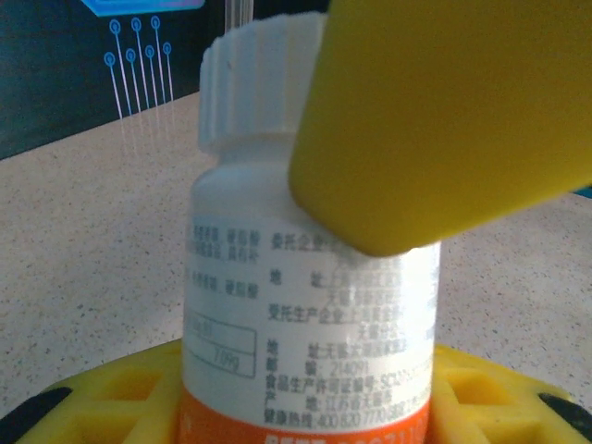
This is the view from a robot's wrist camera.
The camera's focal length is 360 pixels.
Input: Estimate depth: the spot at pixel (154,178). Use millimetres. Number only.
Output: 425
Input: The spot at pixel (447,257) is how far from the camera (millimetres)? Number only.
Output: 372
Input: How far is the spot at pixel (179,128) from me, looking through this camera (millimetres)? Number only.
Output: 545
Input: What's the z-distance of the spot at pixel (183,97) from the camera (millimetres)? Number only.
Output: 650
